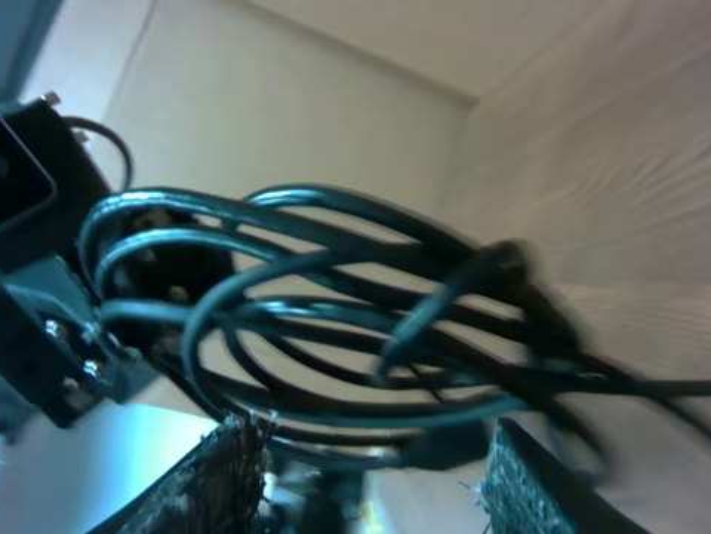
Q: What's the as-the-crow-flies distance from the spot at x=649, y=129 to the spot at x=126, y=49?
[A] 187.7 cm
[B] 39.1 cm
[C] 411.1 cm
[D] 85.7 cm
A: D
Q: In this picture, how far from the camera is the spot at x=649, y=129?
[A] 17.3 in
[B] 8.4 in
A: A
